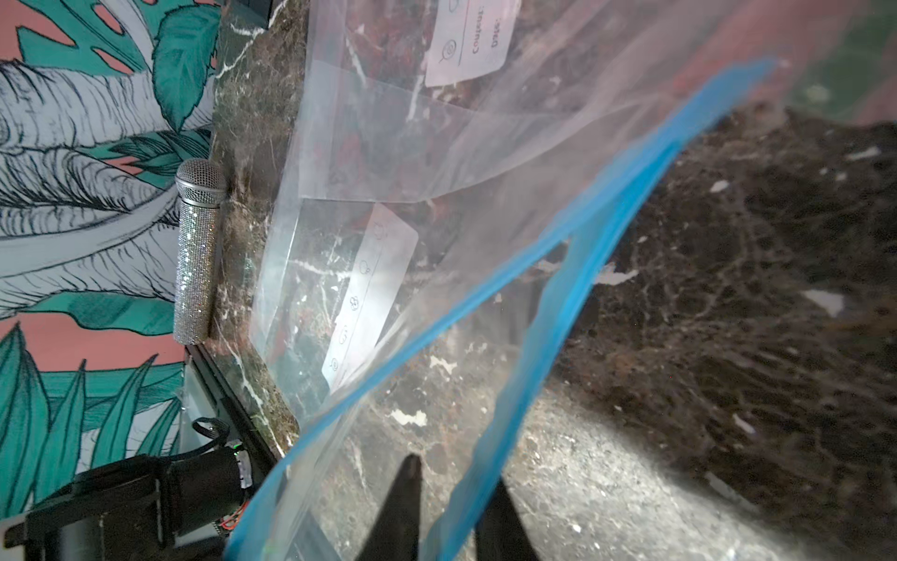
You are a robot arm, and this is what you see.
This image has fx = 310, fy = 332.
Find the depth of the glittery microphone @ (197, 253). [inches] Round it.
Maybe 16 in.
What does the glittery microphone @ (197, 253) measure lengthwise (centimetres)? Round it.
Roughly 23 cm.
